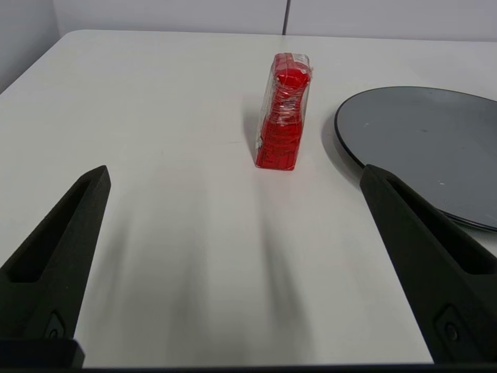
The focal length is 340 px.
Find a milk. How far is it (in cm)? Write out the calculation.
Pixel: (283, 111)
Edge pixels: (272, 169), (294, 53)
Span in pixels = √((294 − 272)² + (169 − 53)²) = 118 px
Physical span ≈ 9.6 cm
Distance = focal length × physical span / span in pixels = 340 × 9.6 / 118 = 27.7 cm
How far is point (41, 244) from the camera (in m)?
0.084
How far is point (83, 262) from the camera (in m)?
0.094
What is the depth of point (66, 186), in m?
0.275
